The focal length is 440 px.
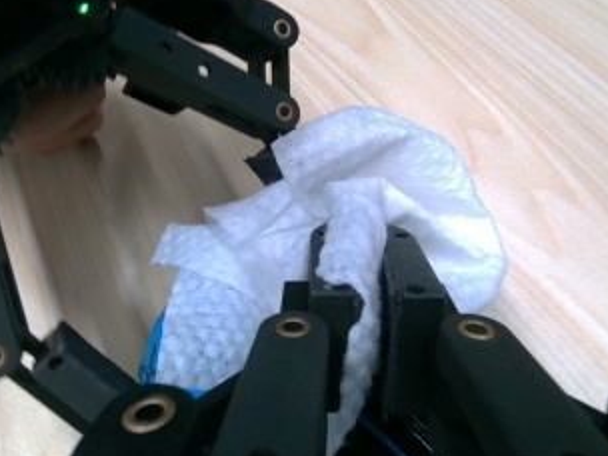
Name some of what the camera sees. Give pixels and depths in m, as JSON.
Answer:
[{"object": "white wipe", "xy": [393, 187], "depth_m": 0.087}]

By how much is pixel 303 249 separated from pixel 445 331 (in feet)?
0.10

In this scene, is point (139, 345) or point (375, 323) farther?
point (139, 345)

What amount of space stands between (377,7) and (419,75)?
0.05 m

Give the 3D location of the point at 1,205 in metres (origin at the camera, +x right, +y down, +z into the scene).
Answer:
(-0.116, -0.009, 0.169)

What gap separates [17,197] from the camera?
0.17 meters

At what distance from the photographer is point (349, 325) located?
73 millimetres

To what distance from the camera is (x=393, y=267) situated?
78 millimetres

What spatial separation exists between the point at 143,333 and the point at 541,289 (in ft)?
0.42

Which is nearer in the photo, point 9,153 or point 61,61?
point 61,61

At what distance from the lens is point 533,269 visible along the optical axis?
143mm

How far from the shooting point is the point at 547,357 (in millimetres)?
128

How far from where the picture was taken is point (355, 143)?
0.272 feet

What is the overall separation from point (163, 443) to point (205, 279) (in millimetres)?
44

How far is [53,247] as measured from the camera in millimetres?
158

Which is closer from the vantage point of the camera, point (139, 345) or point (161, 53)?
point (161, 53)

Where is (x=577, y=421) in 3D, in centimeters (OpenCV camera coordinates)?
(3.1, 2.2, 4.8)

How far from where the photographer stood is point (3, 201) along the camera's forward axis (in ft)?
0.56
